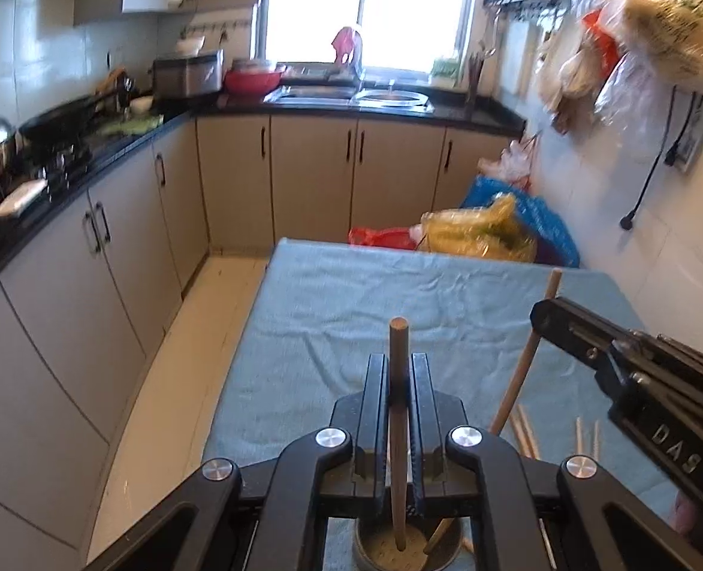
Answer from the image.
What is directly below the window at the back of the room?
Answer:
A metal sink
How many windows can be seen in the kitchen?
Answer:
There is one window.
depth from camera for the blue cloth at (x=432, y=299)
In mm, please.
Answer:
585
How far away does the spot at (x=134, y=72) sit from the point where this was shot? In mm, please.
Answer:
1499
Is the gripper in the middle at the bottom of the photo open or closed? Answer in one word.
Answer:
Closed
